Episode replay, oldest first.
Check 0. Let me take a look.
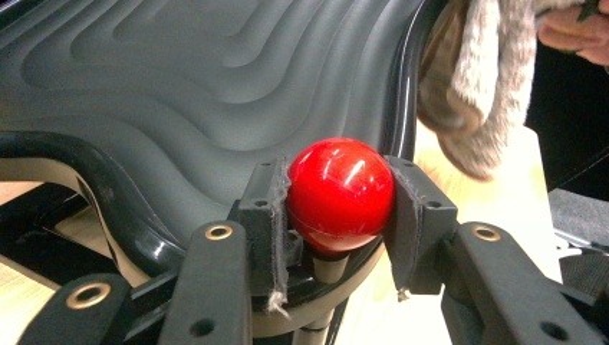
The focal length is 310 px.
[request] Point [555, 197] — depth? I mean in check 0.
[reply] About 51.1 inches
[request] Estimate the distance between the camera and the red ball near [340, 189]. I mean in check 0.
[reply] About 3.3 inches
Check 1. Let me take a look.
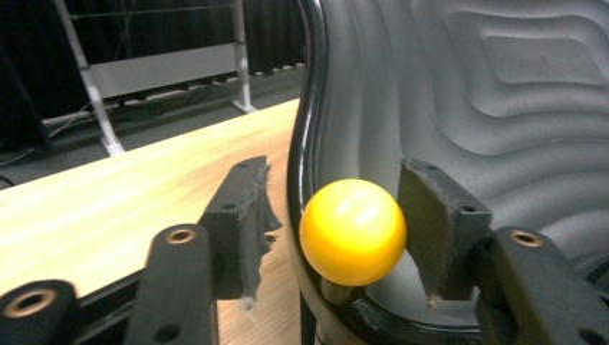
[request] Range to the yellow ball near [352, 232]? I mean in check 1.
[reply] About 3.2 inches
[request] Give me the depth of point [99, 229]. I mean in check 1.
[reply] About 10.8 inches
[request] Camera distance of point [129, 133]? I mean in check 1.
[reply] About 64.1 inches
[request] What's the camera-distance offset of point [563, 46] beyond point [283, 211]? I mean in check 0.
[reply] About 7.0 inches
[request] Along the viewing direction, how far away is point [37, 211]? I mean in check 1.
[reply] About 11.3 inches
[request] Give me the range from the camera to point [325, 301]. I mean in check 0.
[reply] About 3.9 inches
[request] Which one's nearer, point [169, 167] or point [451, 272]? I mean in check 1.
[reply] Point [451, 272]
